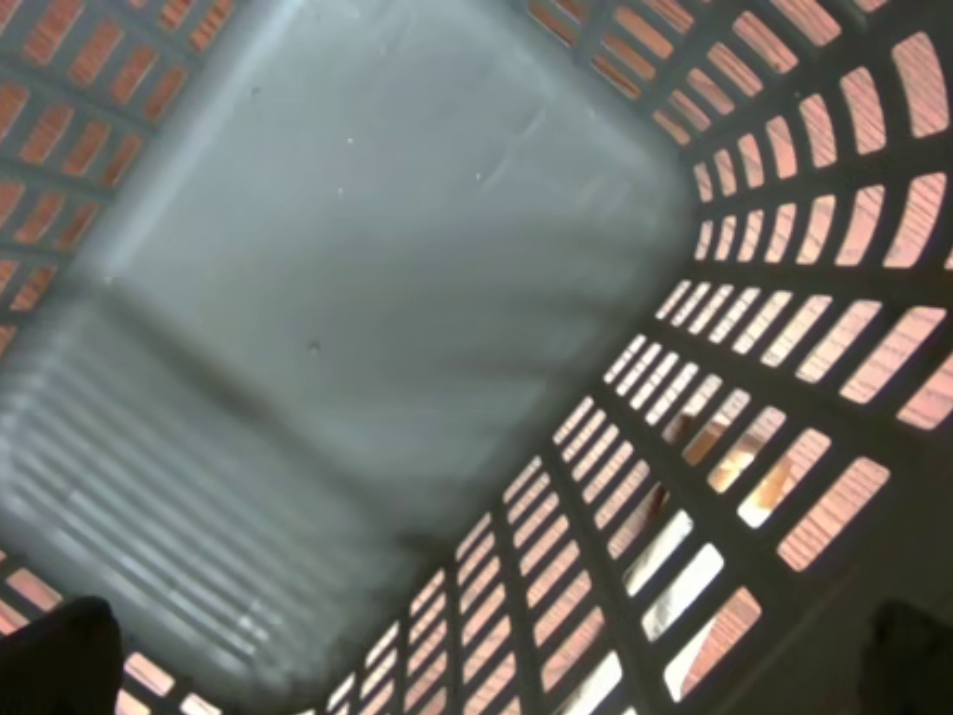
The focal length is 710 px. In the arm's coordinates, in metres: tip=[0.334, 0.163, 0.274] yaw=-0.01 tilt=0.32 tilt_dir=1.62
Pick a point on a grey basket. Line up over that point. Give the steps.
Grey basket: at (902, 332)
Going straight down, the gripper lands at: (487, 388)
Error right in the picture ≈ 0.099 m
Error up in the picture ≈ 0.039 m
Picture right, in the arm's axes = (cos(yaw), sin(yaw)) = (cos(-0.01), sin(-0.01)) = (1.000, -0.010)
Picture up, in the arm's axes = (-sin(yaw), cos(yaw)) = (0.010, 1.000)
Move = error right * picture right + error up * picture up = 0.099 * (1.000, -0.010) + 0.039 * (0.010, 1.000) = (0.099, 0.038) m
Goal = tip + move = (0.334, 0.163) + (0.099, 0.038) = (0.433, 0.201) m
Length of the move = sqrt(0.099^2 + 0.038^2) = 0.106 m
Lined up already (within 0.02 m)? 0.106 >= 0.02, so no
